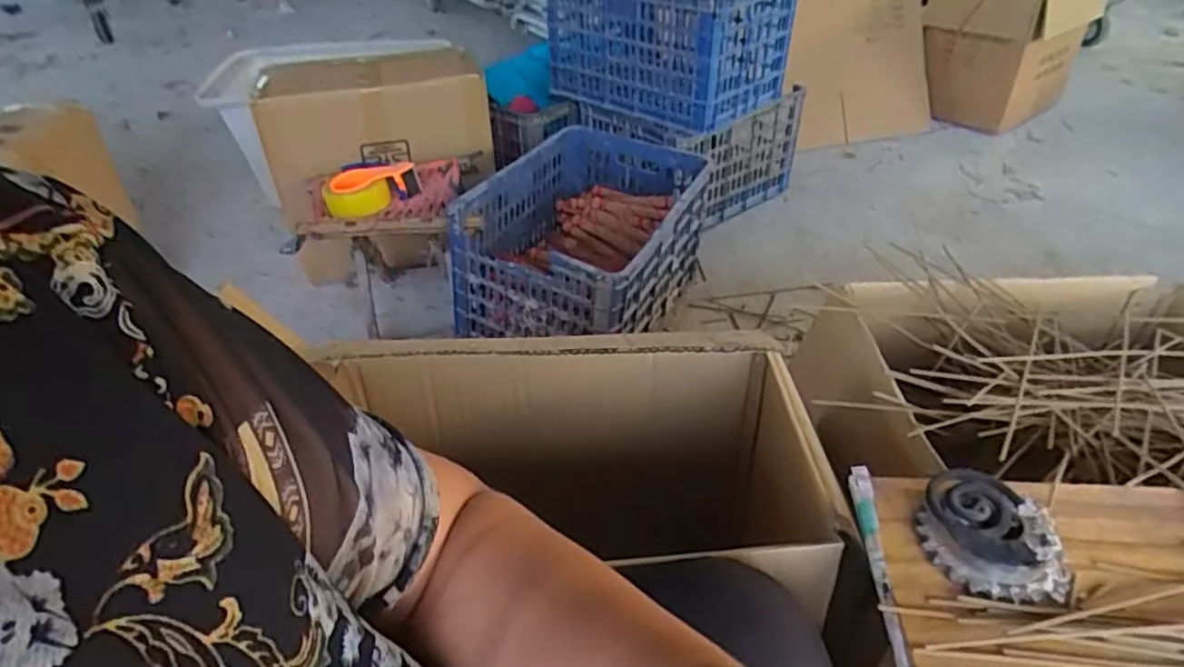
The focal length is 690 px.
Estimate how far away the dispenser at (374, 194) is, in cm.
132.9
